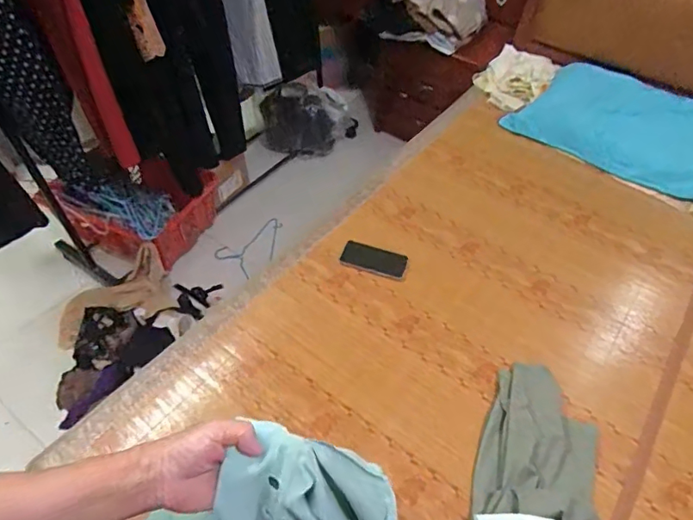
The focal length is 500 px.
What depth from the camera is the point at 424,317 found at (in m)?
1.122

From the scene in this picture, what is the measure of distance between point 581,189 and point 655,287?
35.9 centimetres

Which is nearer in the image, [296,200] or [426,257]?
[426,257]

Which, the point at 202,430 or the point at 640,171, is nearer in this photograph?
the point at 202,430

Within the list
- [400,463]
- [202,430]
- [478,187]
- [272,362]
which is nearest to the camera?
[202,430]

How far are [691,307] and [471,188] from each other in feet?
2.017

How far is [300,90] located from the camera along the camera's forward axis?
6.502 feet

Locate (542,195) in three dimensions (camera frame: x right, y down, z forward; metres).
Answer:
(0.560, -0.185, 1.381)

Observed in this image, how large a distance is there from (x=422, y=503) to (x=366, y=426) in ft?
0.549

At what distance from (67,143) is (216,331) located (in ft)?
2.078

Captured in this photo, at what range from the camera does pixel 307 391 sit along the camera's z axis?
1009mm

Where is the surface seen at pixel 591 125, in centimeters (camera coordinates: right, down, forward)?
(76.1, -41.8, 149.5)

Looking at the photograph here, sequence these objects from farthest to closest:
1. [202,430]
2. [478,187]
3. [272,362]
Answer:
[478,187]
[272,362]
[202,430]

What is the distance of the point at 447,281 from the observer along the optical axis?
1.174 meters

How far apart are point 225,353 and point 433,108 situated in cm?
145.6

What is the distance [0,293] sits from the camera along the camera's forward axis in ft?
5.918

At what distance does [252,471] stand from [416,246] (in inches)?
33.19

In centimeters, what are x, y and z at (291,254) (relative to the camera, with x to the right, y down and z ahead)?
(-13.0, -1.3, 119.3)

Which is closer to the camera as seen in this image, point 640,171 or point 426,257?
point 426,257

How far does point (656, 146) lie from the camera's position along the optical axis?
1424 millimetres

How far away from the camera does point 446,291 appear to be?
3.791 feet

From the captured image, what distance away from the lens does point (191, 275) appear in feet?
5.612

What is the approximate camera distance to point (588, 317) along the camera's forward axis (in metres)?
1.112
